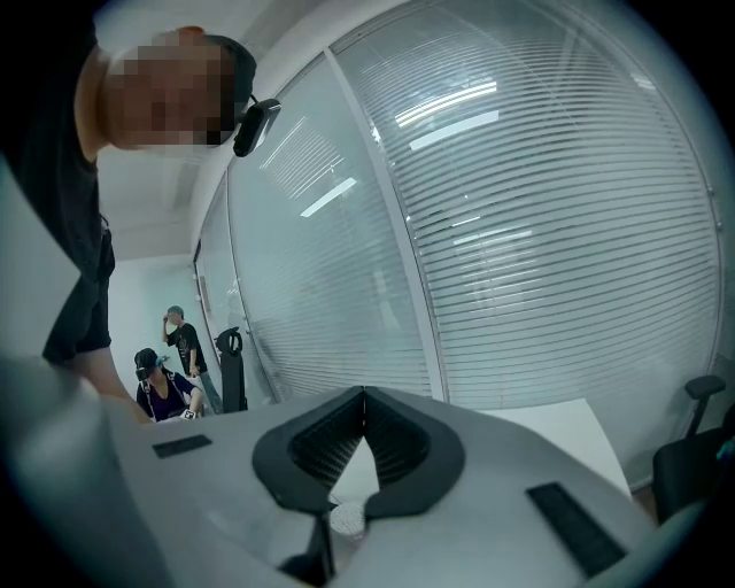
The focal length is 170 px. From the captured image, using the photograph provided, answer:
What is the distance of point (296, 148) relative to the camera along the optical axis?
0.541 metres

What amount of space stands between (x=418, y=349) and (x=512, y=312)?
0.246 m

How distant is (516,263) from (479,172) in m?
0.212

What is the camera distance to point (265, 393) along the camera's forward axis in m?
1.024

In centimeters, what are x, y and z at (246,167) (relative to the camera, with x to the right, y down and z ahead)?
(-71.6, -77.2, 76.6)

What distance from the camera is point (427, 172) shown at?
1.143ft

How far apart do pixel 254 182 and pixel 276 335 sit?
2.694ft

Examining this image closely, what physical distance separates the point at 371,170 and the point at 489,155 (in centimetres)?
29.6

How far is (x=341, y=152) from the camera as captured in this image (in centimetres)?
44.8

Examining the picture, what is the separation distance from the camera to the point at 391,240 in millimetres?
428

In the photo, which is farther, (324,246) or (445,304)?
(324,246)

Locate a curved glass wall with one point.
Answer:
(518, 229)

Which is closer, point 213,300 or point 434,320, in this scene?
point 434,320

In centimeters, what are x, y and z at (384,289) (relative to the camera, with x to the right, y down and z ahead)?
(4.6, -1.9, 46.3)

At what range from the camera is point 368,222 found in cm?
45.1

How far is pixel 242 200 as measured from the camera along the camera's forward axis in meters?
0.812

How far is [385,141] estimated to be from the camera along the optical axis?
37.7cm

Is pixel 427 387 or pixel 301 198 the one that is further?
pixel 301 198
